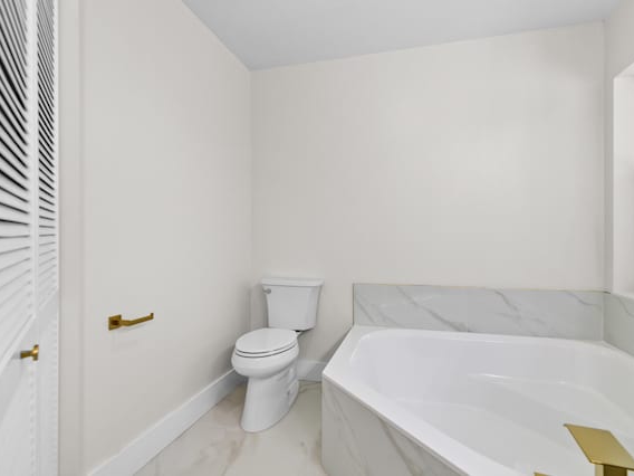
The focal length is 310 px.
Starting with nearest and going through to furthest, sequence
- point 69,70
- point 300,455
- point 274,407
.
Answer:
1. point 69,70
2. point 300,455
3. point 274,407

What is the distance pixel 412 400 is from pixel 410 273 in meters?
0.82

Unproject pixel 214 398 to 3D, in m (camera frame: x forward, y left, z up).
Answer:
(2.07, 0.67, -1.05)

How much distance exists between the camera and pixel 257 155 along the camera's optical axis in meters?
2.56

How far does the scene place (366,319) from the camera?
7.55 feet

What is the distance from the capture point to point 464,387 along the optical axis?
6.13ft

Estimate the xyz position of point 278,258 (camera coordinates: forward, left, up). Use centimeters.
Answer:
(251, 30, -16)

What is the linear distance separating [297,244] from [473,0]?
6.14 ft

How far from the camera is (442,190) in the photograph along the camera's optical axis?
216 cm

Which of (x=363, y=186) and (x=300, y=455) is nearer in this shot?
(x=300, y=455)

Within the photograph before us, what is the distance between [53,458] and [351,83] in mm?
2573

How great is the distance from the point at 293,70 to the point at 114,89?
1.43 meters

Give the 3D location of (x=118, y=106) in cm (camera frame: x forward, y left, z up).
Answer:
(143, 88, 59)

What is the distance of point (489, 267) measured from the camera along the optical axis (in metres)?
2.09

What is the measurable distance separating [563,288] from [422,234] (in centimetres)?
93

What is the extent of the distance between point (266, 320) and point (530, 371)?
182cm

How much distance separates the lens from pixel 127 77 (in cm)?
148

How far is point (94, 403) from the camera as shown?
1312 mm

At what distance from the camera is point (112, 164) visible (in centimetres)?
140

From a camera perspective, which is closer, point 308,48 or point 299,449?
point 299,449

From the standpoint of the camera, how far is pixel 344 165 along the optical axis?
236 cm

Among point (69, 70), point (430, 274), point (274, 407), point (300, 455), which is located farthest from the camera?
point (430, 274)
